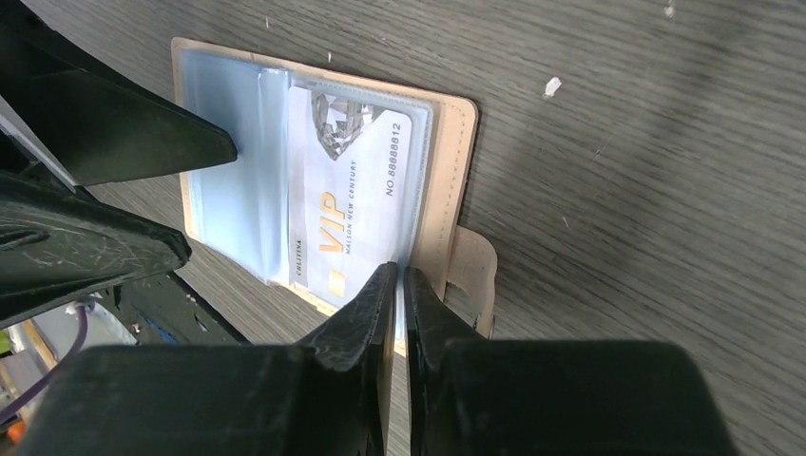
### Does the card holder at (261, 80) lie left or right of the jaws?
Left.

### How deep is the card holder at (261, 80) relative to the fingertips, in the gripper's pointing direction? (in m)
About 0.069 m.

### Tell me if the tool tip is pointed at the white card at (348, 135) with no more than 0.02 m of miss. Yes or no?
No.

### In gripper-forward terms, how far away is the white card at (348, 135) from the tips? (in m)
About 0.036 m.

